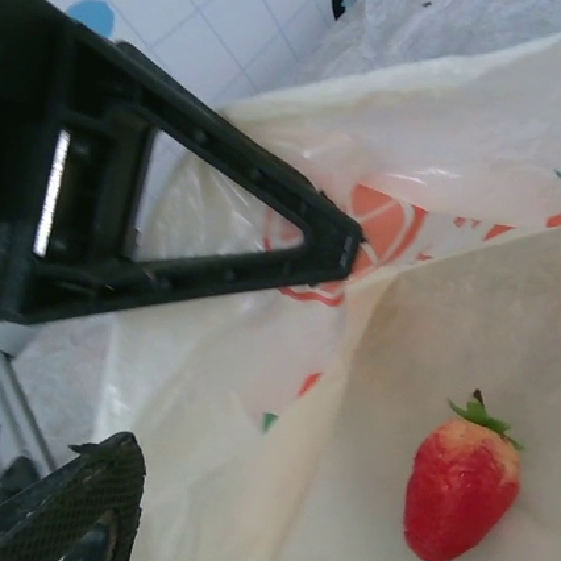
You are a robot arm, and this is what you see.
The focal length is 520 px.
Hand cam up/down from the tool axis for the strawberry ... Down.
left or right from the jaws to the strawberry ... Right.
depth at the strawberry ... 26.3 cm.
